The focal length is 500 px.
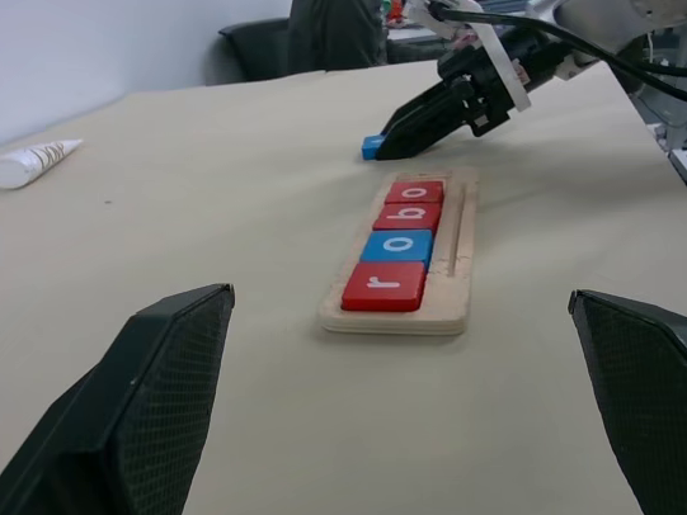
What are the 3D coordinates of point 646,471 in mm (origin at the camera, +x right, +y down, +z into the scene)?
(47, 33, 73)

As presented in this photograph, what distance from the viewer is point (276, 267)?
0.838 ft

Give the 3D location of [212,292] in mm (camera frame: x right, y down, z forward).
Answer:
(-24, 7, 93)

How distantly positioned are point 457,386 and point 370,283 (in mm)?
62

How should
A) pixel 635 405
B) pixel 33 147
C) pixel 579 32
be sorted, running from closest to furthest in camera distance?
pixel 635 405, pixel 579 32, pixel 33 147

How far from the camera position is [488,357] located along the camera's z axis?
174 millimetres

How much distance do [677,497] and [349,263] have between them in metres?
0.180

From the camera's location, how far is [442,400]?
0.159 m

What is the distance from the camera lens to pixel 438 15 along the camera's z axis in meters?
0.310

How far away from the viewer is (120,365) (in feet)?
0.218

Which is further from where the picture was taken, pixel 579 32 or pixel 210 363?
pixel 579 32

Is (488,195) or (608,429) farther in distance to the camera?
(488,195)

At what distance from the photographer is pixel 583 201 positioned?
263 millimetres

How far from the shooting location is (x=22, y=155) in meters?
0.472

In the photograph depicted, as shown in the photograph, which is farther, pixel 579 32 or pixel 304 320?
pixel 579 32

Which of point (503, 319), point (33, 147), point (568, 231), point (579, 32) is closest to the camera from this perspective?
point (503, 319)

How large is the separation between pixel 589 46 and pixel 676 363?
0.917 feet

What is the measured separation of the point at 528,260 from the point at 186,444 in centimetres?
18.4

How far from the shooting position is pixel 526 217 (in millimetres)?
258

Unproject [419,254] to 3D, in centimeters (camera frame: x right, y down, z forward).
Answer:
(3.4, -0.1, 22.3)

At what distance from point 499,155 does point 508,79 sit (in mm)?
51

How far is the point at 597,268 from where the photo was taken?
0.209 metres

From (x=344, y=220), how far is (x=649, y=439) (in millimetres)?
229
